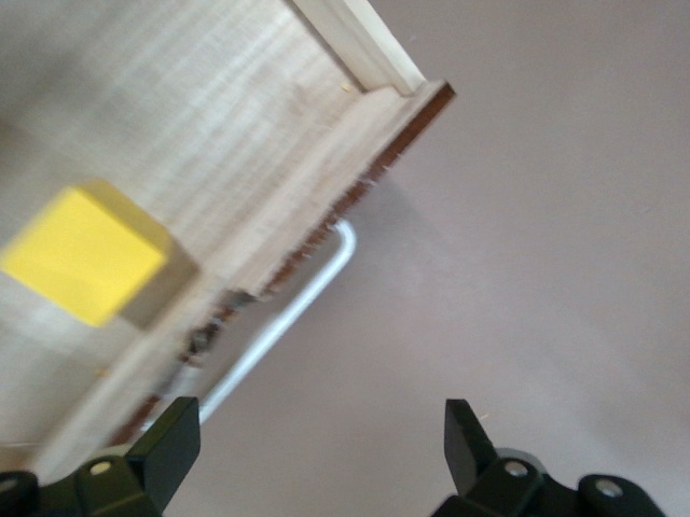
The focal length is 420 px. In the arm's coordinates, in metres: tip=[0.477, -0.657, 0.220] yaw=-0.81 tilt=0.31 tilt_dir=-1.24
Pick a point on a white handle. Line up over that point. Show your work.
White handle: pixel (290, 307)
Spot straight below the gripper: (266, 280)
Offset right in the image ≈ 0.003 m
Offset up in the image ≈ 0.015 m (as if seen from straight overhead; perspective puts the point's pixel below the landing spot)
Image right, in the arm's axes = (cos(yaw), sin(yaw)) = (cos(-0.81), sin(-0.81)) = (0.689, -0.724)
Image up, in the arm's axes = (-sin(yaw), cos(yaw)) = (0.724, 0.689)
Move = offset right * image right + offset up * image up = 0.003 * (0.689, -0.724) + 0.015 * (0.724, 0.689) = (0.013, 0.008) m
New position = tip + move = (0.477, -0.657) + (0.013, 0.008) = (0.490, -0.649) m
Distance to move = sqrt(0.013^2 + 0.008^2) = 0.015 m
Lined up before the move (within 0.02 m)? 0.015 < 0.02, so yes
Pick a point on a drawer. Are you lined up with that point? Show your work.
Drawer: pixel (216, 108)
Spot straight below the gripper: (266, 280)
Offset right in the image ≈ -0.031 m
Offset up in the image ≈ 0.132 m
Image right, in the arm's axes = (cos(yaw), sin(yaw)) = (cos(-0.81), sin(-0.81)) = (0.689, -0.724)
Image up, in the arm's axes = (-sin(yaw), cos(yaw)) = (0.724, 0.689)
Move = offset right * image right + offset up * image up = -0.031 * (0.689, -0.724) + 0.132 * (0.724, 0.689) = (0.074, 0.113) m
New position = tip + move = (0.477, -0.657) + (0.074, 0.113) = (0.551, -0.544) m
Distance to move = sqrt(0.074^2 + 0.113^2) = 0.135 m
Lined up (within 0.02 m)? 0.135 >= 0.02, so no
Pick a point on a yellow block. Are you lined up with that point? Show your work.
Yellow block: pixel (81, 264)
Spot straight below the gripper: (266, 280)
Offset right in the image ≈ -0.094 m
Offset up in the image ≈ 0.058 m
Image right, in the arm's axes = (cos(yaw), sin(yaw)) = (cos(-0.81), sin(-0.81)) = (0.689, -0.724)
Image up, in the arm's axes = (-sin(yaw), cos(yaw)) = (0.724, 0.689)
Move = offset right * image right + offset up * image up = -0.094 * (0.689, -0.724) + 0.058 * (0.724, 0.689) = (-0.023, 0.108) m
New position = tip + move = (0.477, -0.657) + (-0.023, 0.108) = (0.454, -0.549) m
Distance to move = sqrt((-0.023)^2 + 0.108^2) = 0.110 m
Lined up (within 0.02 m)? 0.110 >= 0.02, so no
